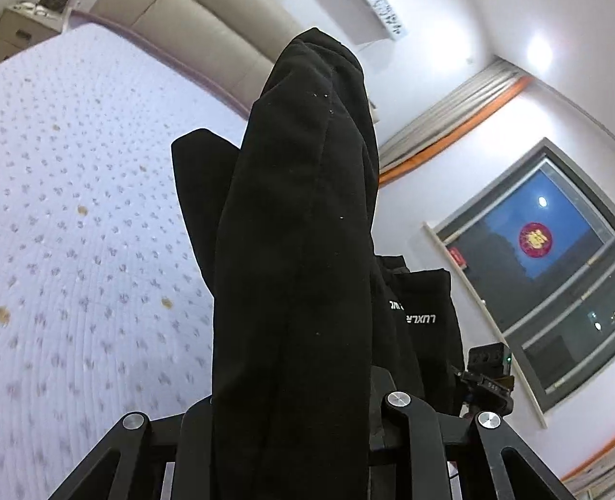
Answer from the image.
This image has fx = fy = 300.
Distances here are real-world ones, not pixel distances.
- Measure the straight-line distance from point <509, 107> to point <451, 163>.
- roughly 86.7 cm
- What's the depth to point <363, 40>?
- Maybe 171.4 cm.
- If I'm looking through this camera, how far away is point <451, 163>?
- The camera is 217.7 cm from point <451, 163>.
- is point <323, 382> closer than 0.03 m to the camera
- no
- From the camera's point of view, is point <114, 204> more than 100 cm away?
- no
